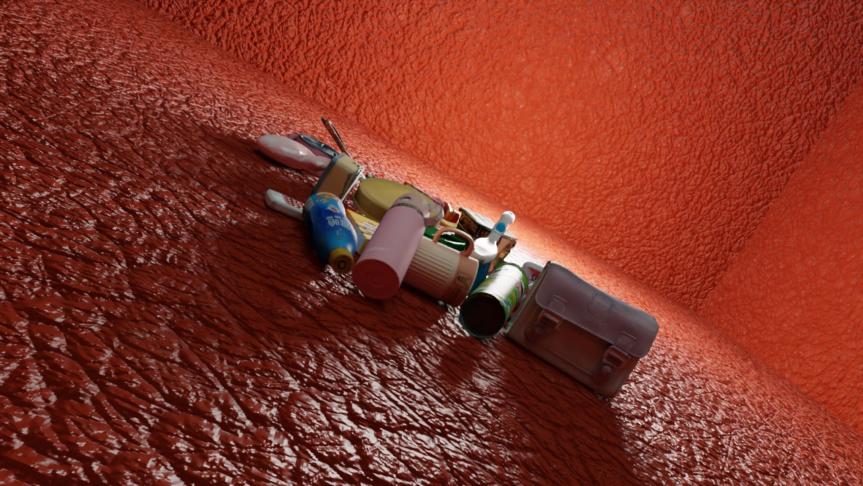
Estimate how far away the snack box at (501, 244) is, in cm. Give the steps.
Opposite edges: (460, 207), (490, 271)
Real size across the line of sight ≈ 15.2 cm
Size in the image = √((490 − 460)² + (271 − 207)²) = 71 px
Focal length ≈ 620 px
Depth = focal length × real size / size in the image = 620 × 15.2 / 71 = 132.7 cm
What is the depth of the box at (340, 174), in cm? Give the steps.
Opposite edges: (343, 153), (315, 193)
Real size across the line of sight ≈ 9.6 cm
Size in the image = √((343 − 315)² + (193 − 153)²) = 49 px
Depth = focal length × real size / size in the image = 620 × 9.6 / 49 = 121.5 cm
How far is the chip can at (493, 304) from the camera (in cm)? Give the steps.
Opposite edges: (520, 267), (468, 332)
Real size across the line of sight ≈ 13.6 cm
Size in the image = √((520 − 468)² + (332 − 267)²) = 83 px
Depth = focal length × real size / size in the image = 620 × 13.6 / 83 = 101.6 cm
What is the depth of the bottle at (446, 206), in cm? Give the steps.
Opposite edges: (408, 182), (456, 224)
Real size across the line of sight ≈ 16.8 cm
Size in the image = √((456 − 408)² + (224 − 182)²) = 64 px
Depth = focal length × real size / size in the image = 620 × 16.8 / 64 = 162.8 cm
